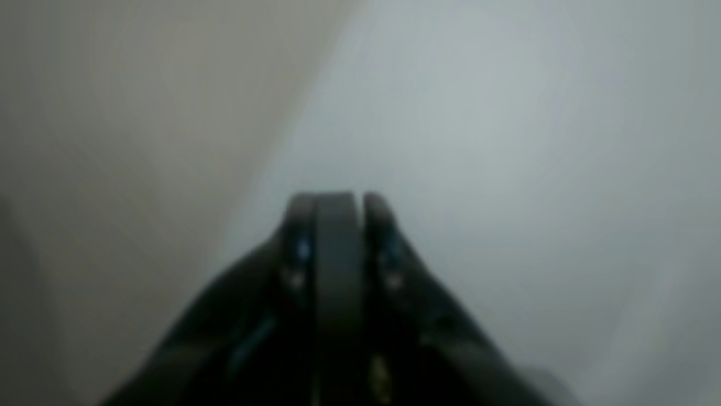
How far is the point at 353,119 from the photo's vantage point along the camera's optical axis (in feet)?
0.783

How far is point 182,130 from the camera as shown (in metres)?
0.281

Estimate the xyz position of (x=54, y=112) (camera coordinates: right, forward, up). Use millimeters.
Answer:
(-167, 325, 49)

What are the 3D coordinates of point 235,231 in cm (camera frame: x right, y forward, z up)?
(-5.5, 25.7, -1.3)

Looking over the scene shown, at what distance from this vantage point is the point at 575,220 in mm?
196

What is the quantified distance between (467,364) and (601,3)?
16.7cm

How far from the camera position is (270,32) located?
26.5 cm

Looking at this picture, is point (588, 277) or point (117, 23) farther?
point (117, 23)

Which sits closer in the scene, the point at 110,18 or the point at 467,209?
the point at 467,209

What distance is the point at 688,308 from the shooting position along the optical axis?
177 millimetres

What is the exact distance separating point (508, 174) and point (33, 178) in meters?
0.260

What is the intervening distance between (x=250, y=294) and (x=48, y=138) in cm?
28.6

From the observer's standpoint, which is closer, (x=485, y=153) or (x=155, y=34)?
(x=485, y=153)

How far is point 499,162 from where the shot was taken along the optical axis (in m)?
0.210

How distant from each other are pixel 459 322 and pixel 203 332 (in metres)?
0.036

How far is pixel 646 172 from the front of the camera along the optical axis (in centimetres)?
18.9

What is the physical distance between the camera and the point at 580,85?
0.664ft

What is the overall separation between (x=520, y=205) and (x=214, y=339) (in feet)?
0.479

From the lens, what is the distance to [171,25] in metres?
0.293

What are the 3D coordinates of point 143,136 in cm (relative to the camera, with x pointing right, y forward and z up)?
(-10.6, 29.2, 3.2)

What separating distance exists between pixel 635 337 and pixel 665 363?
11mm
